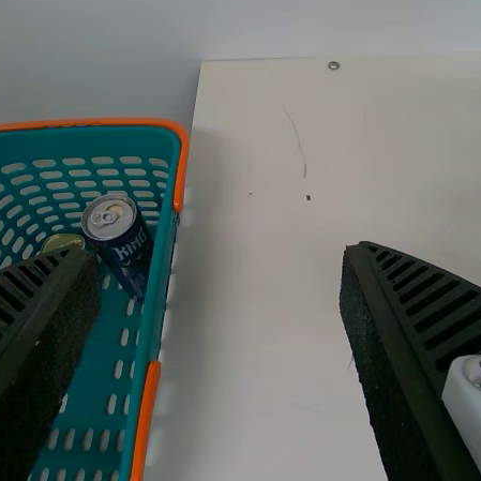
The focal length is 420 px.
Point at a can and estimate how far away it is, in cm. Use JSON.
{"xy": [113, 223], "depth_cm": 40.1}
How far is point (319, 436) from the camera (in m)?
0.302
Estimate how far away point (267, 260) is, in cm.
38.3
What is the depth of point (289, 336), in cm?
34.4
